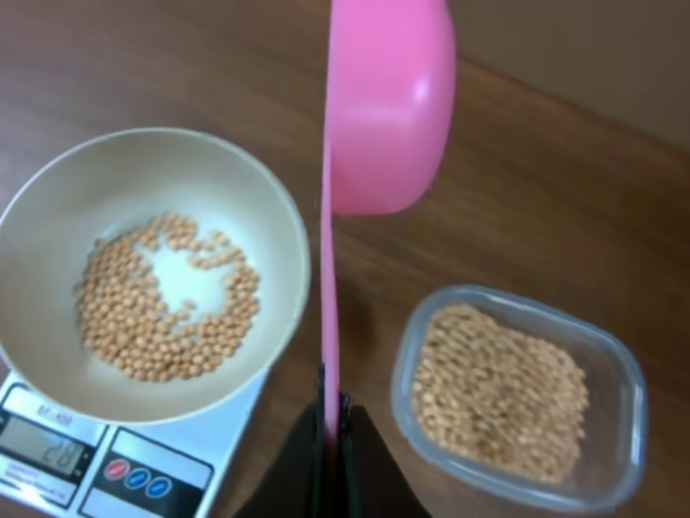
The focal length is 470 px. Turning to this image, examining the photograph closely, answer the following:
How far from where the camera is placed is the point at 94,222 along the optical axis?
0.29 m

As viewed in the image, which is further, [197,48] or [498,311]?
[197,48]

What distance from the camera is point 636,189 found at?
45.3cm

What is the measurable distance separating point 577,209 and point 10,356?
1.456 ft

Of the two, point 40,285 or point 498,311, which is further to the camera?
point 498,311

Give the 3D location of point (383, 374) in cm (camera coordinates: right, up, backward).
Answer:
(2.9, -8.8, -35.4)

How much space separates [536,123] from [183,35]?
0.35 metres

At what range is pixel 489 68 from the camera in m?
0.47

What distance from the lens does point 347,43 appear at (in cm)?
10.7

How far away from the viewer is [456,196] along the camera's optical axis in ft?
1.37

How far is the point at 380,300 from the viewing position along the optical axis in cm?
37.3

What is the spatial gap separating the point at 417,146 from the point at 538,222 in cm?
34.7

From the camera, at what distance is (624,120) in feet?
1.55

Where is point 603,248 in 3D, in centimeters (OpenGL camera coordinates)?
(23.4, 1.0, -42.5)

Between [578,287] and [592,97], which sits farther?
[592,97]

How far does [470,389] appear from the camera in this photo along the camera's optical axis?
1.029 ft

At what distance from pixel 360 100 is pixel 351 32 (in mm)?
16

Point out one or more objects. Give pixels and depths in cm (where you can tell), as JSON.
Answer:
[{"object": "clear tub", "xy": [627, 432]}, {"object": "pink scoop", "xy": [390, 101], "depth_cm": 10.8}]
